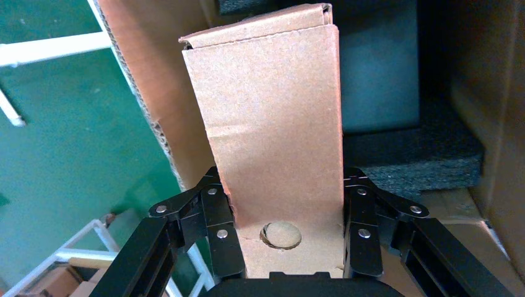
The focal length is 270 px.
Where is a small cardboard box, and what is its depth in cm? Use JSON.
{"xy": [275, 124], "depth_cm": 11.0}
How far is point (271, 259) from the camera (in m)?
0.146
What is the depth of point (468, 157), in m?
0.293
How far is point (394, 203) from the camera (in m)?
0.120
